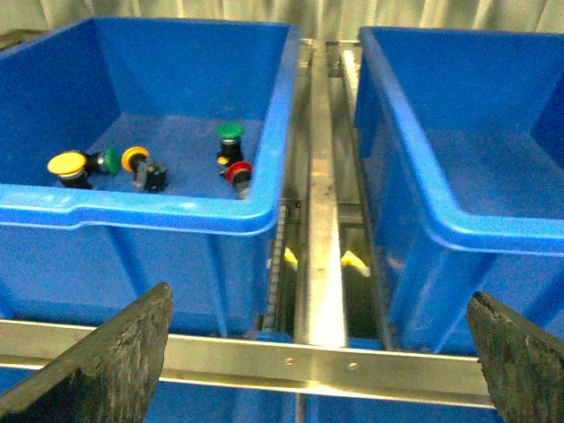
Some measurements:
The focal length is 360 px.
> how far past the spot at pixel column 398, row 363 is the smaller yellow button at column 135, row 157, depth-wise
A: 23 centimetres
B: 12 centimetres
A
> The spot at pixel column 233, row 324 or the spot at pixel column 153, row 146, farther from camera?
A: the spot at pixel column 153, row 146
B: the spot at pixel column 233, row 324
A
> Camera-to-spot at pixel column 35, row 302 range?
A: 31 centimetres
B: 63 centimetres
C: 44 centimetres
A
